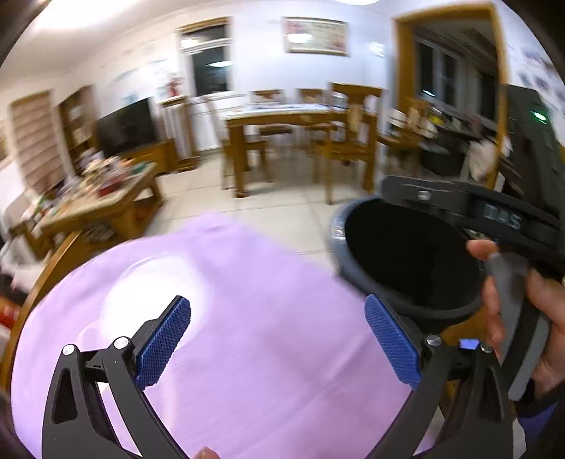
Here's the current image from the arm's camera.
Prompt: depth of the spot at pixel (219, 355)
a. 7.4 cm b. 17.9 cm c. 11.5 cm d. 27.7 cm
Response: b

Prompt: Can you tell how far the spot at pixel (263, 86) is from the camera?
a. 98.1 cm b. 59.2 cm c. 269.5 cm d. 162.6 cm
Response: c

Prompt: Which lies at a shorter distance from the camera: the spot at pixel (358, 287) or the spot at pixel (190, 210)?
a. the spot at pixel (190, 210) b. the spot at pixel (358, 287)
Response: b

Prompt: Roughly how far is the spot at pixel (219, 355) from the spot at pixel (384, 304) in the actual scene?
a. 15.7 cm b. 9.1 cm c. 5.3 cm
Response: a

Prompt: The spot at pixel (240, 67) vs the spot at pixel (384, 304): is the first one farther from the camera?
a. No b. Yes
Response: b

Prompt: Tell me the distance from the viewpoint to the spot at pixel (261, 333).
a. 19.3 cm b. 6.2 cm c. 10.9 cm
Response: a

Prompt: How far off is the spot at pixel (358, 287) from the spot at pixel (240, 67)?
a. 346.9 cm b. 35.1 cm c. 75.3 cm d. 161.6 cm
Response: a

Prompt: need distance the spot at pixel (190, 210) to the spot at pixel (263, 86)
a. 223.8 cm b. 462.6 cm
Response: a

